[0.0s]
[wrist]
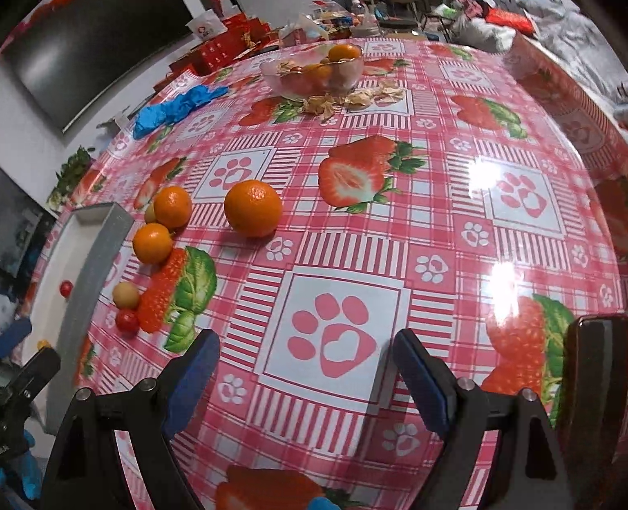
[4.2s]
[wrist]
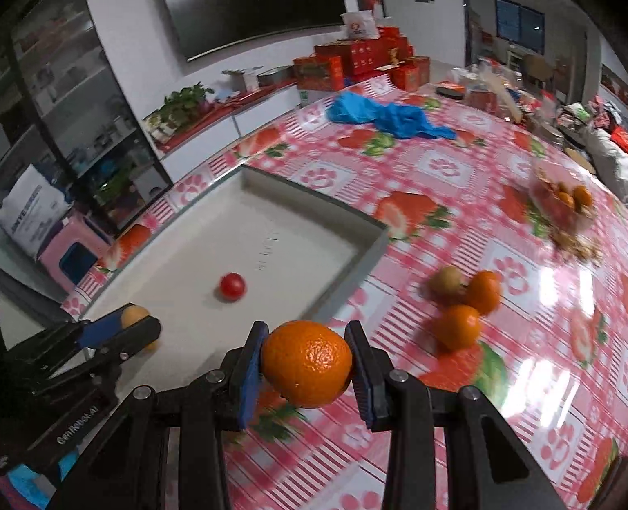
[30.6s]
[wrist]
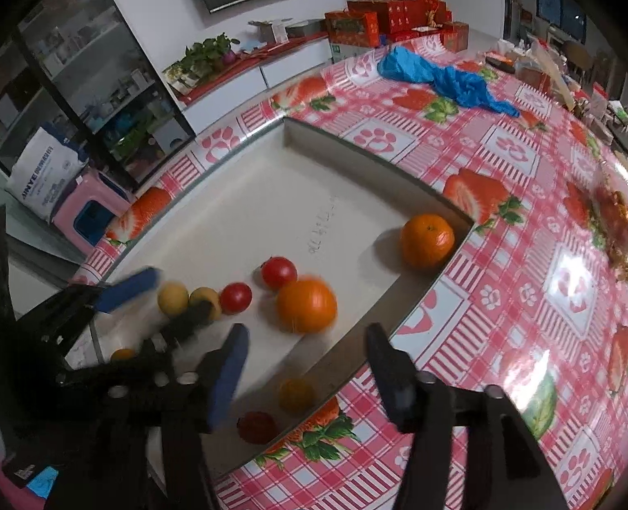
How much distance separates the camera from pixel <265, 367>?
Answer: 157 mm.
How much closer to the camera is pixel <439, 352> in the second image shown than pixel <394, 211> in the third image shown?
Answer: 29 mm.
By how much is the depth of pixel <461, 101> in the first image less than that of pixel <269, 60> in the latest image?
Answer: 996 mm.
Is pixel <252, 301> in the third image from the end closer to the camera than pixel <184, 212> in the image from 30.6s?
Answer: Yes.
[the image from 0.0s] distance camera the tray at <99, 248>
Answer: 194 mm.
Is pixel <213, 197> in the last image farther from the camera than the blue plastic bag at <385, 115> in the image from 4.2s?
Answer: No.
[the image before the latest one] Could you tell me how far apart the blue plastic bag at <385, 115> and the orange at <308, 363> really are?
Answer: 430 mm.
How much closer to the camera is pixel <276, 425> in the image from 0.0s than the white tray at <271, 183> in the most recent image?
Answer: 125 mm.
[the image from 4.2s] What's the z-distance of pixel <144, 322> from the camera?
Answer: 134 mm.
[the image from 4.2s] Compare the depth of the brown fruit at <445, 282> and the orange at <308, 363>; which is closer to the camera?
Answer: The orange.
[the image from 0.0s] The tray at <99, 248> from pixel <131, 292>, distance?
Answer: 92 mm.
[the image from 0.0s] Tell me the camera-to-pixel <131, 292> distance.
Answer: 163 mm.
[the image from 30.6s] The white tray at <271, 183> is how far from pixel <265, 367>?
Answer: 165 mm.
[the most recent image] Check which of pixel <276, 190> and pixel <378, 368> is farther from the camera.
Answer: Pixel <276, 190>.
